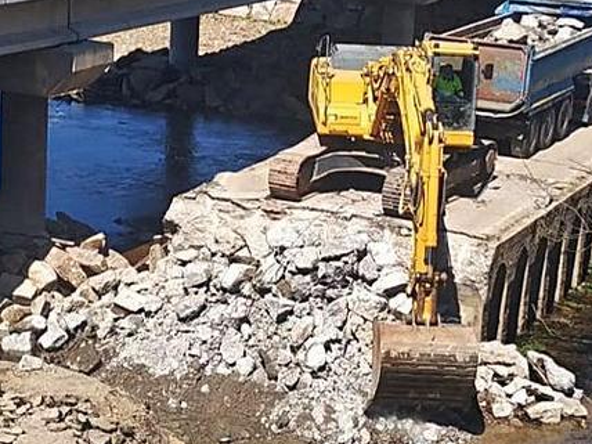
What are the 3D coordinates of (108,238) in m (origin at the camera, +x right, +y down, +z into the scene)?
(-3.15, 0.28, 27.84)

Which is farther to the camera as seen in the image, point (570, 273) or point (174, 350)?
point (570, 273)

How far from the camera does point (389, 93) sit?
24164 millimetres

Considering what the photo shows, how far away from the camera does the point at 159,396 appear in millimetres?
20694

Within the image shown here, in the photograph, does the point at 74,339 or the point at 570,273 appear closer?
the point at 74,339

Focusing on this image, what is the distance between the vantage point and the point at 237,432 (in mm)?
19848

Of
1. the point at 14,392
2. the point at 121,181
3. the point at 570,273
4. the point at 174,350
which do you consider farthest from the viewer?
the point at 121,181

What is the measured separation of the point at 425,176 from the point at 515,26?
35.5 feet

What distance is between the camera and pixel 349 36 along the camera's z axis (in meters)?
43.1

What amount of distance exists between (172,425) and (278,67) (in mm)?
22749

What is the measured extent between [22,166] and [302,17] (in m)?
19.4

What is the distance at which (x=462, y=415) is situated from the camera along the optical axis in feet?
66.0

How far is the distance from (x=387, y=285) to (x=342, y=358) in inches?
56.9

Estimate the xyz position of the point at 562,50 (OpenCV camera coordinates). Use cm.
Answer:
(482, -311, 2946)

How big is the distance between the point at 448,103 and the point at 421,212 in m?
3.98

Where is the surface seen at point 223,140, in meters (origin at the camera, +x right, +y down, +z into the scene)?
(-1.62, -1.83, 36.92)

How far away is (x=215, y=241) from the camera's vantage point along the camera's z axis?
23618 mm

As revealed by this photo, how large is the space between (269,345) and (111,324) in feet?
7.42

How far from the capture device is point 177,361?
21.2 m

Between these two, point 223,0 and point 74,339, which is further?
point 223,0

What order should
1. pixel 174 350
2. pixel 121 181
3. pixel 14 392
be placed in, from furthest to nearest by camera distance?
pixel 121 181 > pixel 174 350 > pixel 14 392

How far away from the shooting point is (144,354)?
2137 centimetres

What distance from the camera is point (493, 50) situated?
27207mm
